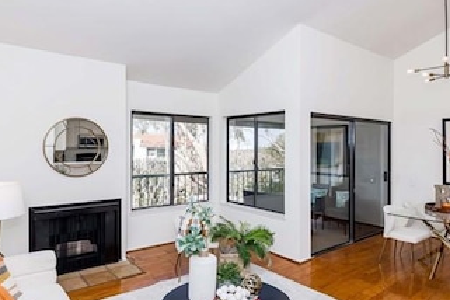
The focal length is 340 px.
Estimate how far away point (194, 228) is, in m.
2.35
